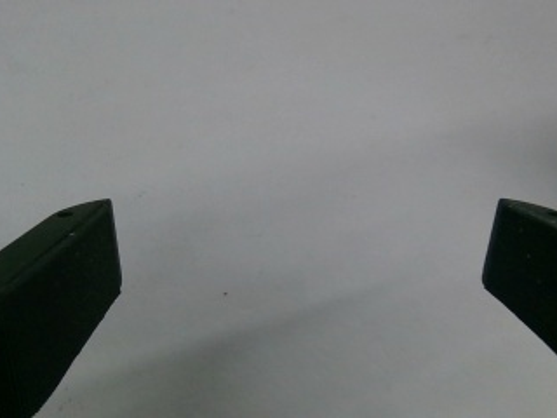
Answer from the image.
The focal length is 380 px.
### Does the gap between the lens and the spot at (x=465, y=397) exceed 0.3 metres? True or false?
false

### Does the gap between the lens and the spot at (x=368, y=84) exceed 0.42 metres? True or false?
false

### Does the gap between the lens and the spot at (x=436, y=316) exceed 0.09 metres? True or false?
true

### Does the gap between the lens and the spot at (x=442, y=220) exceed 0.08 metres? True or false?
true

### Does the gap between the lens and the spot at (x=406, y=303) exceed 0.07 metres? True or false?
true

